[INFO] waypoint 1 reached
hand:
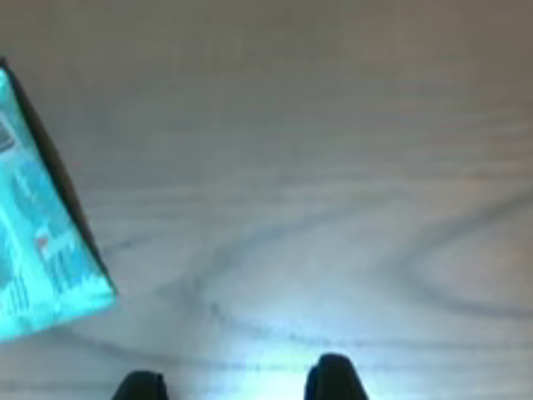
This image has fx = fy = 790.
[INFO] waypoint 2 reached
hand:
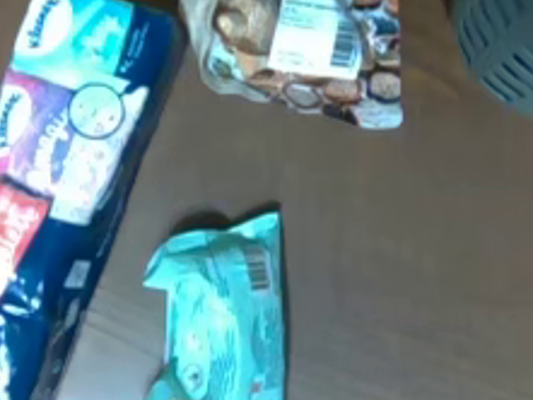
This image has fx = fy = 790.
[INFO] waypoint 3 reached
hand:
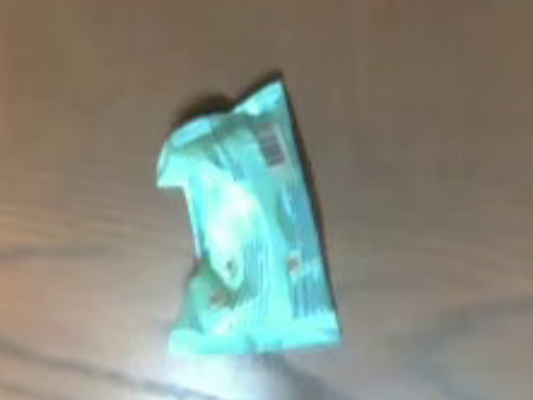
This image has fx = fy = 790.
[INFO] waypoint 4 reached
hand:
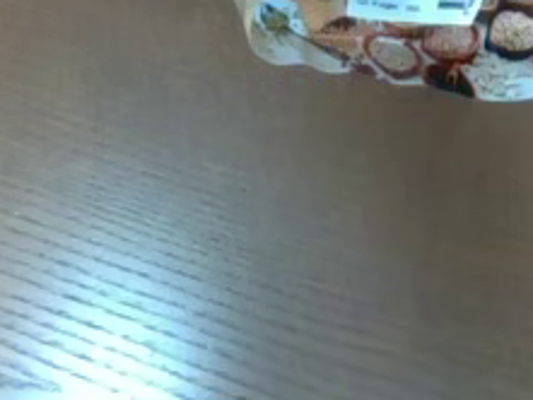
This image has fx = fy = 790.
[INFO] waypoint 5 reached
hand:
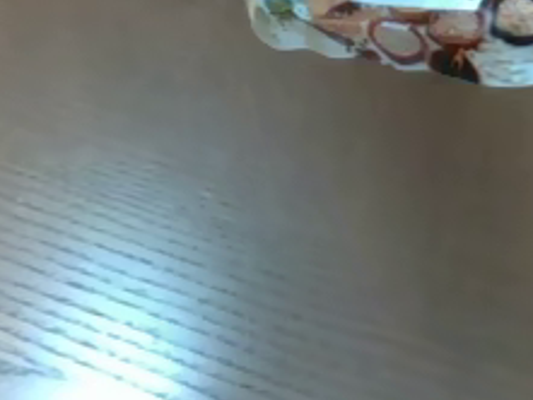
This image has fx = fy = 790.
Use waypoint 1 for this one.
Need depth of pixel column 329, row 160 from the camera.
41 cm
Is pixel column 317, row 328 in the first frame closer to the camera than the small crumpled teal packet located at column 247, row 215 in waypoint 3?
no
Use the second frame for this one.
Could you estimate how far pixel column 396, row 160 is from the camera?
43 cm
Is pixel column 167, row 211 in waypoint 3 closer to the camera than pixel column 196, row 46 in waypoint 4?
no
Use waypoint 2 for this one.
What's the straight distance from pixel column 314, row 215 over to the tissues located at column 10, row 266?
16 cm
